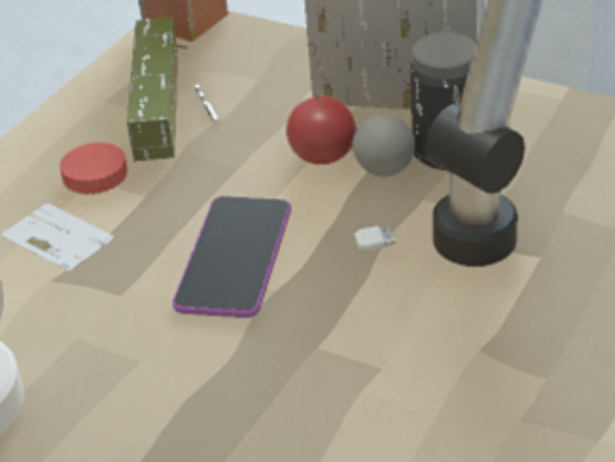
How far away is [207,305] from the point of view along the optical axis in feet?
3.586

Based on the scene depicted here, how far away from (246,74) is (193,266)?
1.012 ft

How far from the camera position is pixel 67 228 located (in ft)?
3.928

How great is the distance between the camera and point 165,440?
3.265ft

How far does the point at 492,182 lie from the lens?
1.063 m

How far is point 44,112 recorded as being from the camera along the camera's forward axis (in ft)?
4.412

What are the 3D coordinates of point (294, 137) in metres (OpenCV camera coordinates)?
(-0.012, -0.085, 1.216)

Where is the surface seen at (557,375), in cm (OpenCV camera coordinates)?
(19.0, 11.1, 101.3)

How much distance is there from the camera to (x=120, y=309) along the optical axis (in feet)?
3.642

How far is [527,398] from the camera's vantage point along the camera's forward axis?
39.27 inches

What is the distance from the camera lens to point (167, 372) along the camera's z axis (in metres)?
1.050
